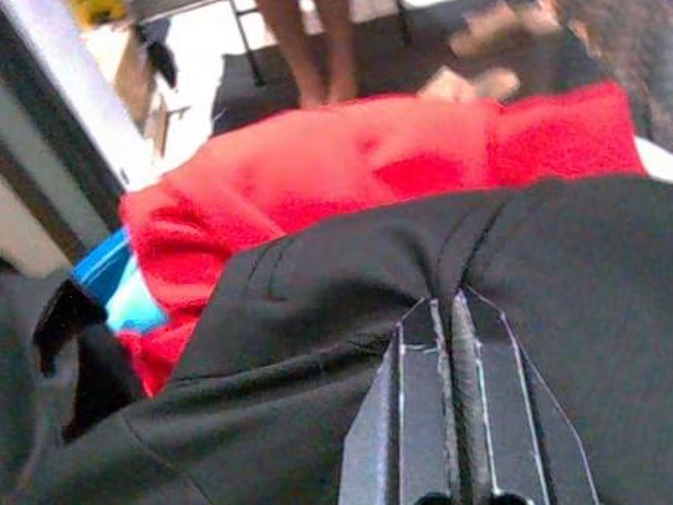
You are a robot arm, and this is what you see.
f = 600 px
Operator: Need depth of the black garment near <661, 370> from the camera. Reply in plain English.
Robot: 0.095 m, roughly.
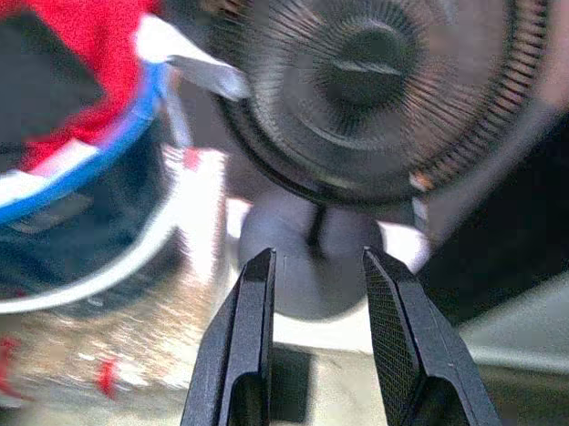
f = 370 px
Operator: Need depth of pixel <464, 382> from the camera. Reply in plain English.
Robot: 0.066 m, roughly.
